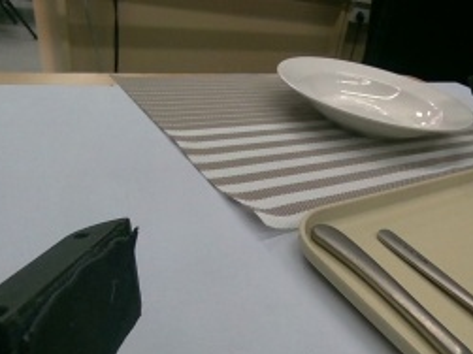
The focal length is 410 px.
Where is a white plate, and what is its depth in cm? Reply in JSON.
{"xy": [383, 104], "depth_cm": 49.5}
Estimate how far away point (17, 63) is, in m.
2.338
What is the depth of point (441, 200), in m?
0.322
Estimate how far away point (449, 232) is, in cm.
28.5
